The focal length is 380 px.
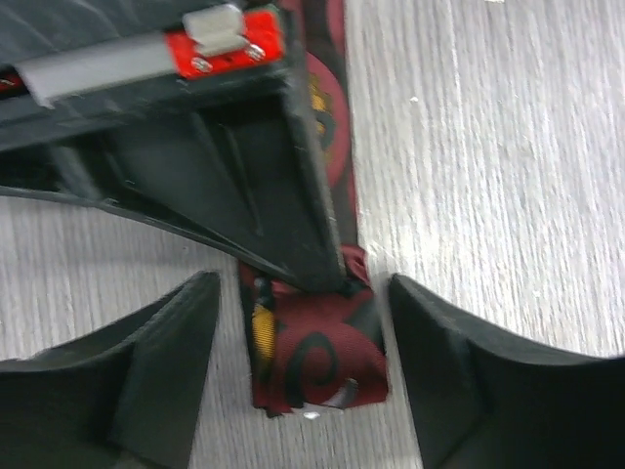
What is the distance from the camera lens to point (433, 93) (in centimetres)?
15.6

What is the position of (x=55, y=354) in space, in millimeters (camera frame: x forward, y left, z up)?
(72, 49, -22)

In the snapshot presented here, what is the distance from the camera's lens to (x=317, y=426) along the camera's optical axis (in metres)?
0.151

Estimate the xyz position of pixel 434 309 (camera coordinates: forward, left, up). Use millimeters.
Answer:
(104, -33, -20)

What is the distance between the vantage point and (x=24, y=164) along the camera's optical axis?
9.7cm

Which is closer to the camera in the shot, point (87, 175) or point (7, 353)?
point (87, 175)

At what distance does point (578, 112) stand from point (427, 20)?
73 mm

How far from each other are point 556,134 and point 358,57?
0.285ft

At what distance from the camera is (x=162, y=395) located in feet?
0.304

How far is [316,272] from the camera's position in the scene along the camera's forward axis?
12.7 cm

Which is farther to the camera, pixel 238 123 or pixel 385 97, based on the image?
pixel 385 97

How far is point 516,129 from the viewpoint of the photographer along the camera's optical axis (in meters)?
0.156

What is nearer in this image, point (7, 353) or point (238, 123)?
point (238, 123)

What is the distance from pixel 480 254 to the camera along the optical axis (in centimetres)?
15.4

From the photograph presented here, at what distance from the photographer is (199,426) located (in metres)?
0.151

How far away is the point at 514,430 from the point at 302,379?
0.236 ft
